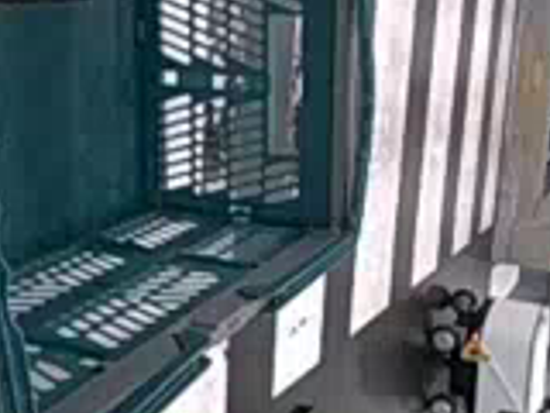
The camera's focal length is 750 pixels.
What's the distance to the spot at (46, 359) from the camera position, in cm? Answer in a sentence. Relative to the camera, the spot at (46, 359) sits at a depth of 32 centimetres.
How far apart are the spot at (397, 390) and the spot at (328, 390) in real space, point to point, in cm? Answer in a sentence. The direct distance between the spot at (397, 390) and the spot at (328, 390) works out to 112 centimetres.
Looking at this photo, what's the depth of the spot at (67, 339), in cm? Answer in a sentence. The depth of the spot at (67, 339) is 34 centimetres.
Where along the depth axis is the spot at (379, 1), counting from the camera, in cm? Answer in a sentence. Looking through the camera, the spot at (379, 1) is about 306 centimetres away.
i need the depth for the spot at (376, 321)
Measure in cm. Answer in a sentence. In camera coordinates, the spot at (376, 321) has a depth of 363 centimetres.
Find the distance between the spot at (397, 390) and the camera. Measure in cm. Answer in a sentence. From the lens, the spot at (397, 390) is about 411 centimetres away.
